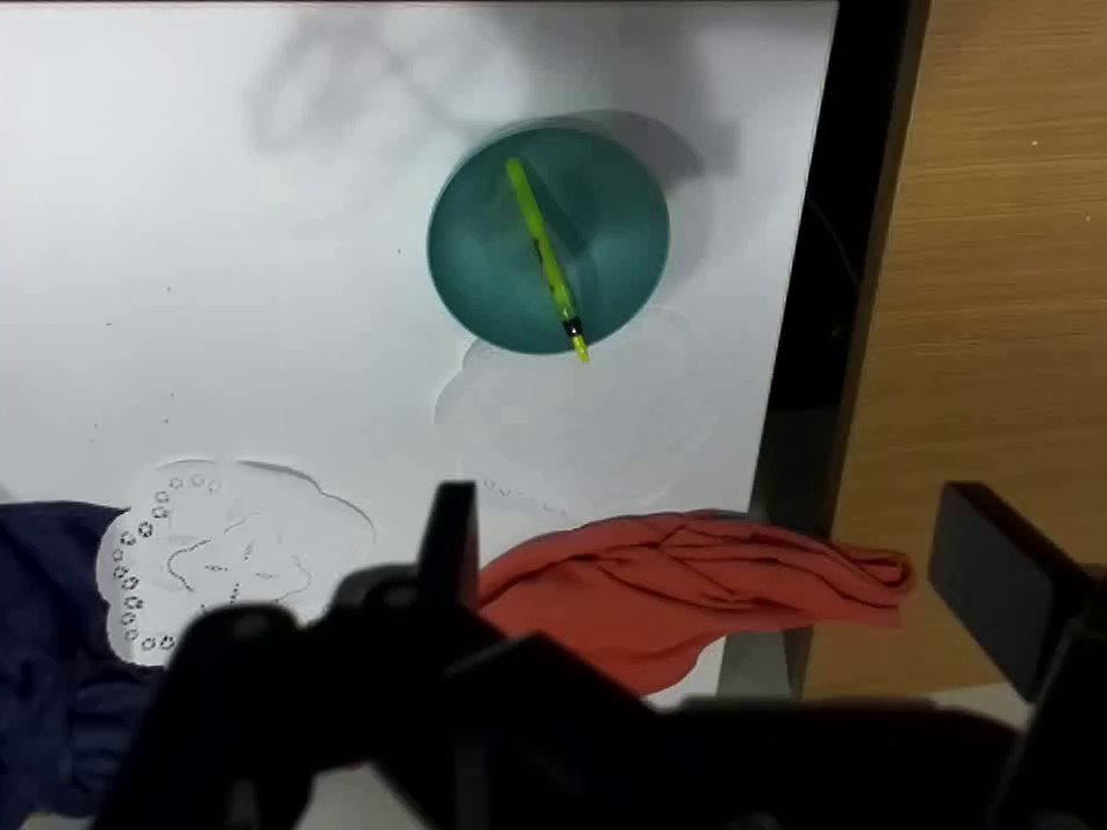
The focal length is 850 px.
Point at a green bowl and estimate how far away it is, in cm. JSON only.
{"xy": [476, 261], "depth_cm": 65.0}
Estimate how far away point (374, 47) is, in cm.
55.8
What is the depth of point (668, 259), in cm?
68.3
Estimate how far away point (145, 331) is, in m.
0.646
